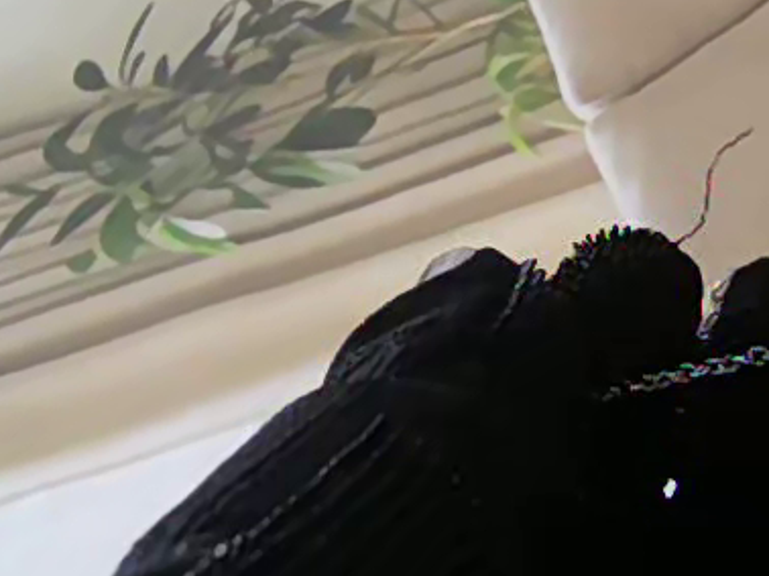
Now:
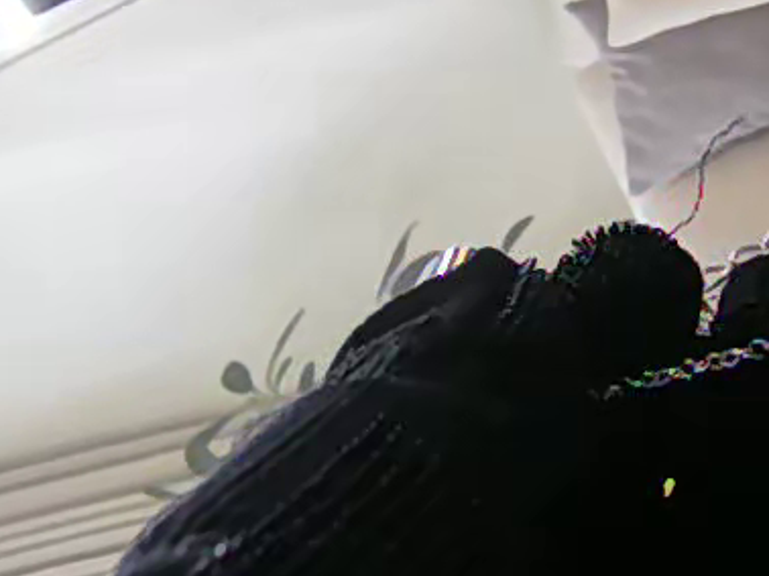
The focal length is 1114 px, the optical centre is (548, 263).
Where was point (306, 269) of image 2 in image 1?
out of view
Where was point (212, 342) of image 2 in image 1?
[60, 40]
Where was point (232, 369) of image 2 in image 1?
[84, 68]
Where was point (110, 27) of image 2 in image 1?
out of view
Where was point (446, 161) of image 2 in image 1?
out of view
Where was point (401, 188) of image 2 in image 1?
out of view
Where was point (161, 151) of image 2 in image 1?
out of view
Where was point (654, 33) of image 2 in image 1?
out of view
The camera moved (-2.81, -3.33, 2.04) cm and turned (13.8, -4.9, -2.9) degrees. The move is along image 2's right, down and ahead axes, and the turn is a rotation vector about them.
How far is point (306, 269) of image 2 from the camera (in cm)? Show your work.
Same point in image 1: out of view, so can't triangulate
Estimated depth ≈ 75.7 cm
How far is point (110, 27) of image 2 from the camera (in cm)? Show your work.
Same point in image 1: out of view, so can't triangulate
Estimated depth ≈ 99.1 cm
